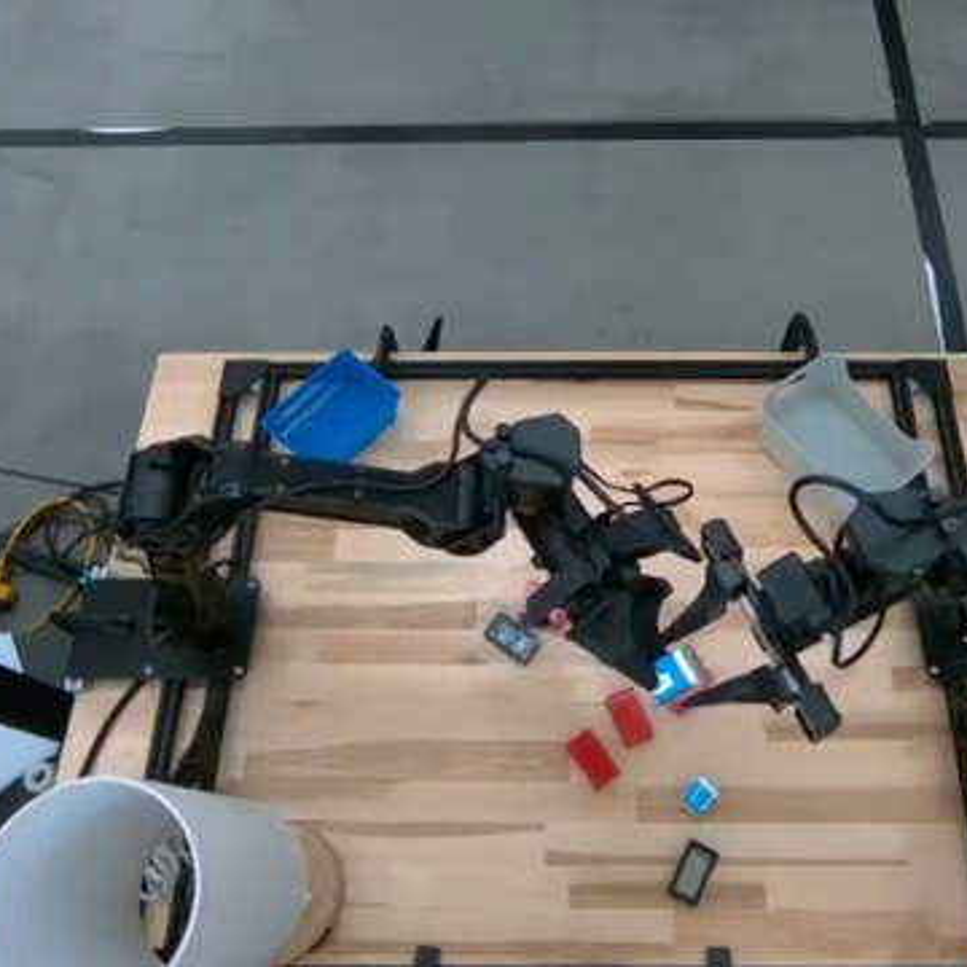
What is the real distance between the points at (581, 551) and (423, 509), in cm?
13.6
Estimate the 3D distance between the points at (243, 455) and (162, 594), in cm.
28.4
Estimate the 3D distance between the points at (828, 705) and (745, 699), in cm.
7.0
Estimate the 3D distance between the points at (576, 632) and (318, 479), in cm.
24.0
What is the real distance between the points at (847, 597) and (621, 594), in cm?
16.7
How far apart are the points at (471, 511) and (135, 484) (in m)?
0.269
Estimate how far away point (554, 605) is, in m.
0.617
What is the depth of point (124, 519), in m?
0.674
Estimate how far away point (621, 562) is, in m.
0.702
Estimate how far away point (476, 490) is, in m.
0.726
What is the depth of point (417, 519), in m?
0.703
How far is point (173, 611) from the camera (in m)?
0.884
